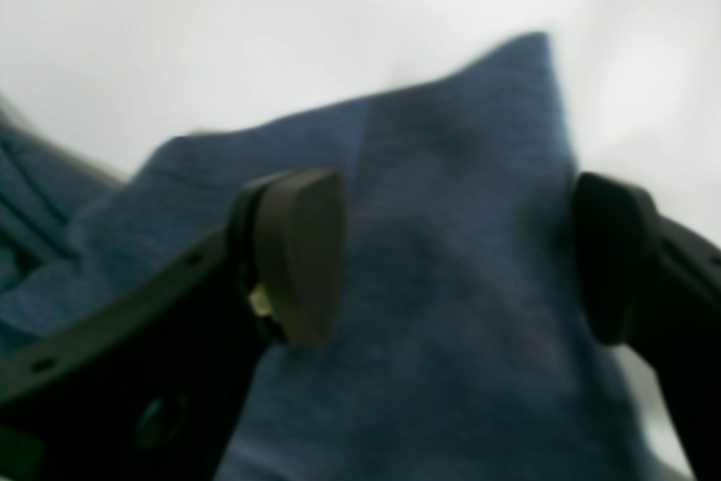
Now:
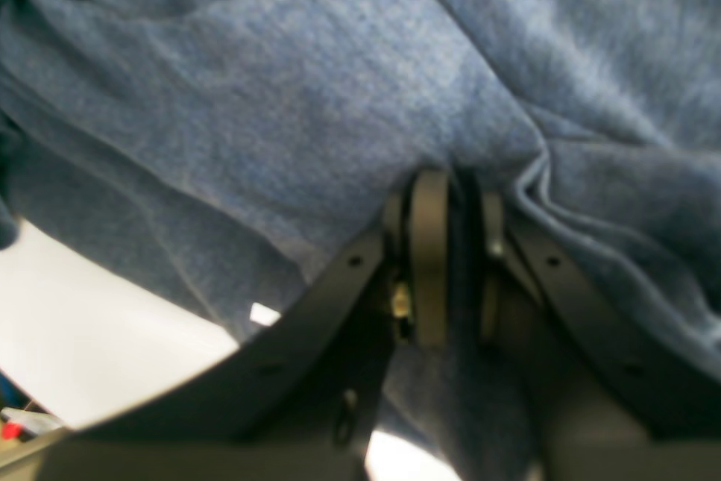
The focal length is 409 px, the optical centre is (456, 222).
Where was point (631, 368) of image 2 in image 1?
on the gripper
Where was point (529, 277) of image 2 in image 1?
on the gripper
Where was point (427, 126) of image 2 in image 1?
out of view
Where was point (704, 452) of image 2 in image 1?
on the gripper
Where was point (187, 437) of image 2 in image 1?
on the gripper
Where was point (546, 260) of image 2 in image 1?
on the gripper
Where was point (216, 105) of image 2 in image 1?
out of view
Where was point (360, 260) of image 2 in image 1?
on the gripper
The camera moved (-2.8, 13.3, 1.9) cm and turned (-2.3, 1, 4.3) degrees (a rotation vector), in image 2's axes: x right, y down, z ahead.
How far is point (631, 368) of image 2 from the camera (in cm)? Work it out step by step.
In image 1: it moves with the camera, so can't triangulate
Depth ≈ 5.9 cm
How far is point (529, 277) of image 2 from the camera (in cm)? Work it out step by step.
In image 1: it moves with the camera, so can't triangulate
Depth ≈ 8.5 cm
